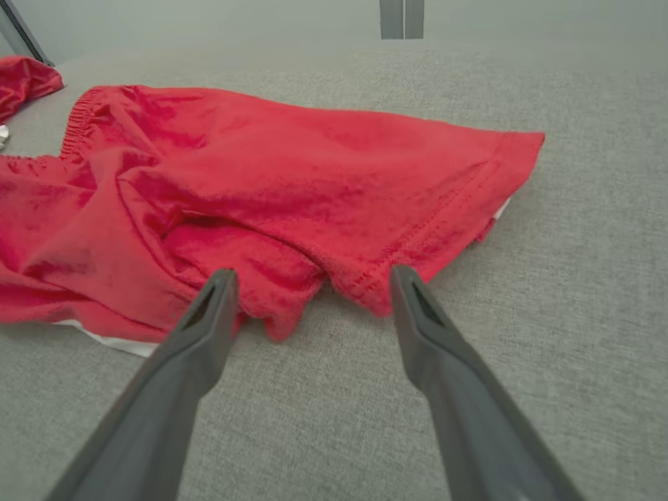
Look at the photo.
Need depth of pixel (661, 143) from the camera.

22 cm

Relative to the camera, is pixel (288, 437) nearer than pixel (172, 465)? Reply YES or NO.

NO

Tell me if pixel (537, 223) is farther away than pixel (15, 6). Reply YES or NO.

NO

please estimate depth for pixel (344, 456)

14 cm

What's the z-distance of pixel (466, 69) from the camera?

30 cm

